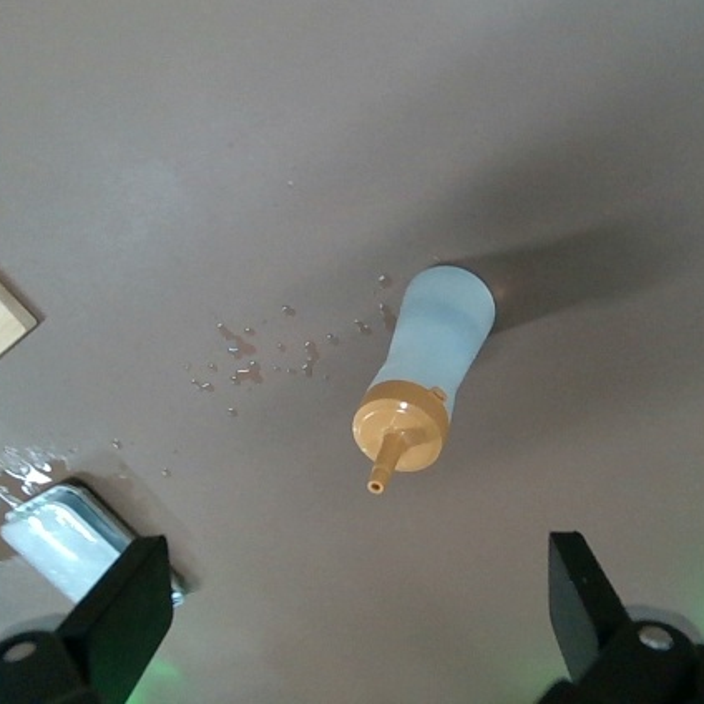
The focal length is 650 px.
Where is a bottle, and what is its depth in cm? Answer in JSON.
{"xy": [402, 420], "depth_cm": 35.7}
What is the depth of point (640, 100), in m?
0.395
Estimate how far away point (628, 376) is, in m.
0.490
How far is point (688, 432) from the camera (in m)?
0.500
